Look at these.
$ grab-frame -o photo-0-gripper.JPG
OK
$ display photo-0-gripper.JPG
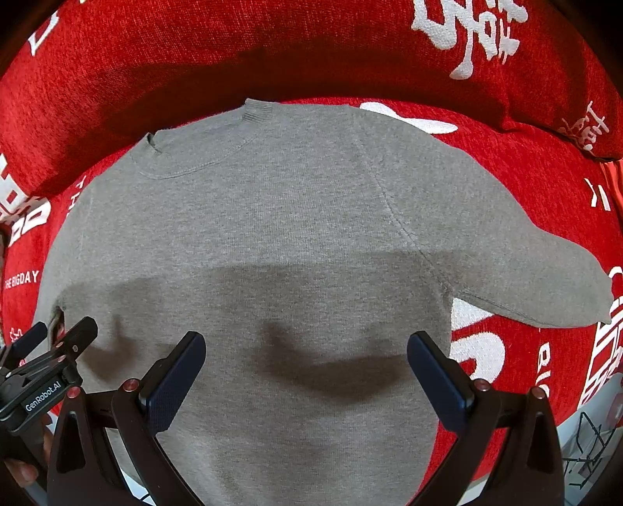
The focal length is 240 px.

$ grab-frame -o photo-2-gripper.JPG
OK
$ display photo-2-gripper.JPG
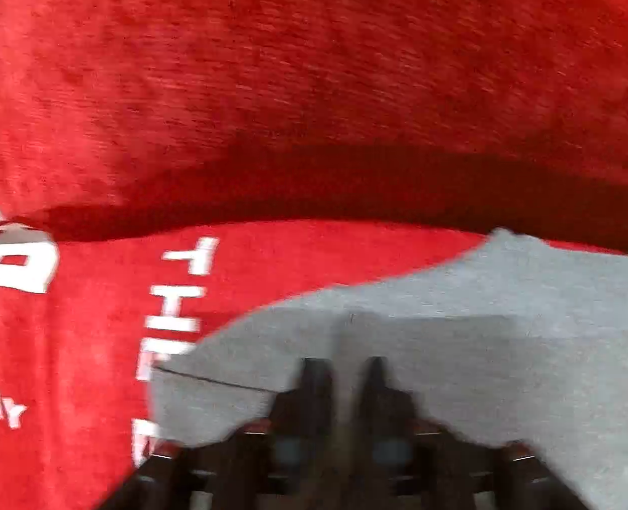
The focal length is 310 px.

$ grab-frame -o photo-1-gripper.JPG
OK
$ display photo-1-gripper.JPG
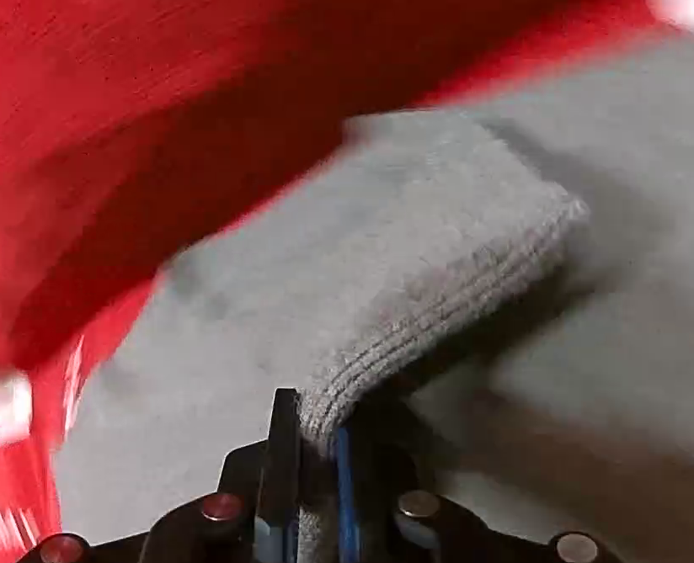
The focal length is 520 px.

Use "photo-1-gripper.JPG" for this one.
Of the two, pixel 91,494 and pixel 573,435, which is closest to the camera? Looks like pixel 573,435.
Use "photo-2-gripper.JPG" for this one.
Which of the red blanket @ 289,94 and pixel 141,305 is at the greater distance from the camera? It would be pixel 141,305.
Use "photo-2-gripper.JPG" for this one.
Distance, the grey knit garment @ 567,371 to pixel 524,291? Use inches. Looks like 1.6 inches.
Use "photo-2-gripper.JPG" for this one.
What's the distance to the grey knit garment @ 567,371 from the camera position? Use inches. Close to 3.5 inches.
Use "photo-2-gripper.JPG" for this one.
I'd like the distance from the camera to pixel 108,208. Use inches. Roughly 5.6 inches from the viewpoint.
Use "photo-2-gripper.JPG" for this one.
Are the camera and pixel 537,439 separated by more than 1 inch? yes
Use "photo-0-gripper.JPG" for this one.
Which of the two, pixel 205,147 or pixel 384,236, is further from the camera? Pixel 205,147, it's more distant.
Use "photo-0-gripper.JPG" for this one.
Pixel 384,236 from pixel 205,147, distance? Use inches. I'd say 7.5 inches.
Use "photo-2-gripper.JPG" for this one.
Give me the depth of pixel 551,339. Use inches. Close to 3.9 inches.
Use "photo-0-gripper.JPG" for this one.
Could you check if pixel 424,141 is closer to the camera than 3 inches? no
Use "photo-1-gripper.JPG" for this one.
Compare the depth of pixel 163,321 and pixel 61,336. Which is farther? Pixel 61,336 is the farther one.
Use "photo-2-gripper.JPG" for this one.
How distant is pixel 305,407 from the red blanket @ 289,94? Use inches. ~3.5 inches
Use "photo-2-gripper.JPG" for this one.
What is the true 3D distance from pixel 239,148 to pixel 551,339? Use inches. Estimated: 5.7 inches.
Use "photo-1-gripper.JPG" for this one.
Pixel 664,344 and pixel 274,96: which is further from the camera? I think pixel 274,96.
